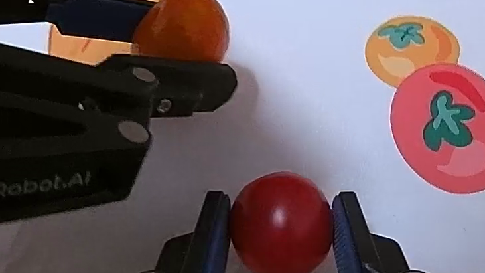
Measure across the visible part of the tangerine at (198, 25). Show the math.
Physical size ≈ 3.2 cm
Endpoints: (143, 18), (229, 30)
Size in the image = √((229 - 143)² + (30 - 18)²) = 87 px
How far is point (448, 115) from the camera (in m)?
0.164
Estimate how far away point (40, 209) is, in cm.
6.6
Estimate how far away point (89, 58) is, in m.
0.203
